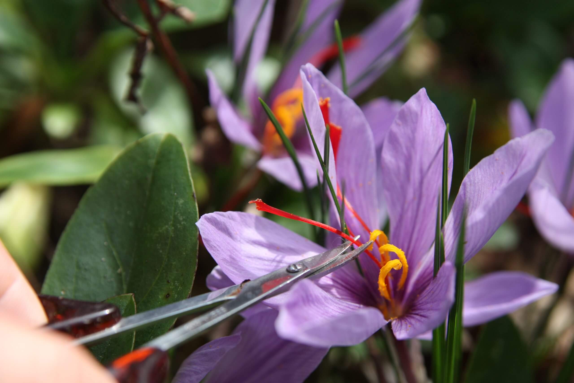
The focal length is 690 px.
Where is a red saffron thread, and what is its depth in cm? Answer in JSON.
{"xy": [309, 221], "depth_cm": 12.3}
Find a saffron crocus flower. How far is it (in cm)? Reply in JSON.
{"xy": [410, 228], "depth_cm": 12.9}
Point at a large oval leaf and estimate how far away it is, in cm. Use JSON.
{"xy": [133, 232], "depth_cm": 13.4}
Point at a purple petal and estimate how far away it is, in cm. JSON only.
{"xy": [414, 174], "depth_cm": 12.6}
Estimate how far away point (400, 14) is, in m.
0.167
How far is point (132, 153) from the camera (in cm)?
13.6
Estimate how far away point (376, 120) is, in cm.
15.9
